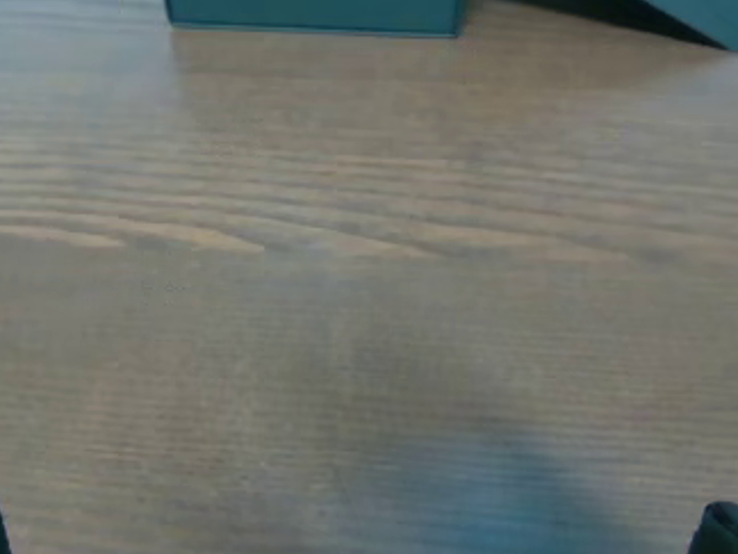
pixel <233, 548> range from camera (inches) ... 9.1
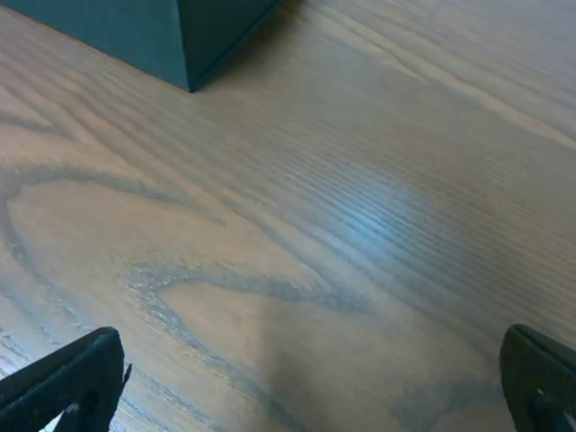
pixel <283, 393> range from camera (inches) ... 6.8
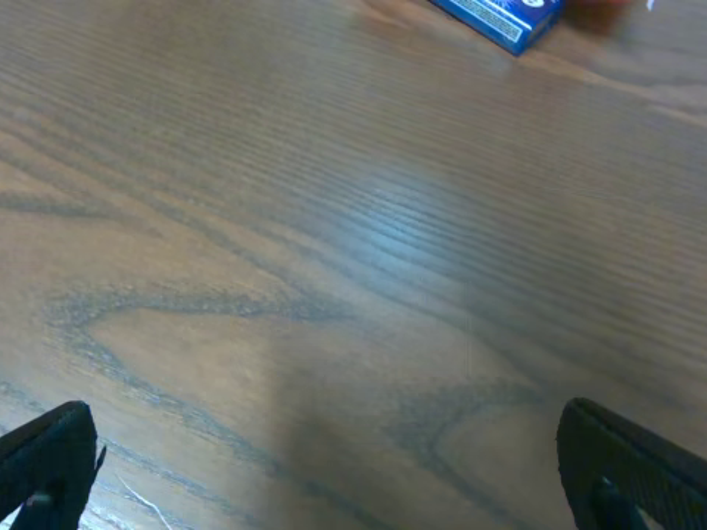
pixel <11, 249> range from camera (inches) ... 7.4
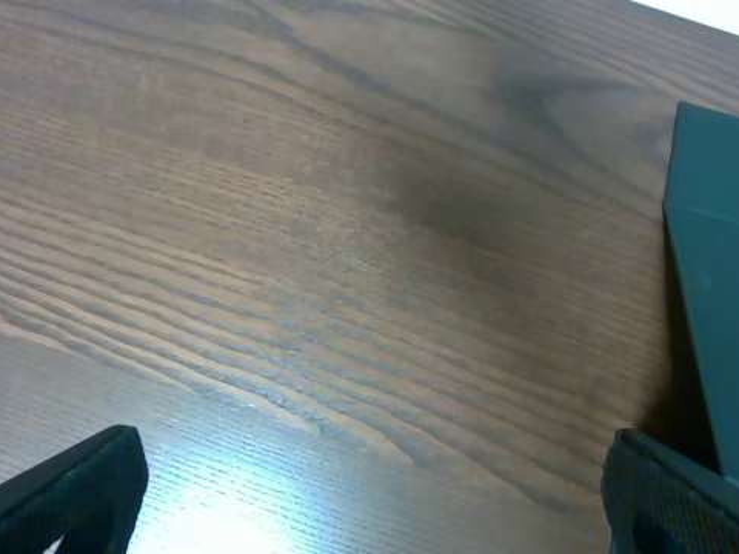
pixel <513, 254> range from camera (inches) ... 12.8
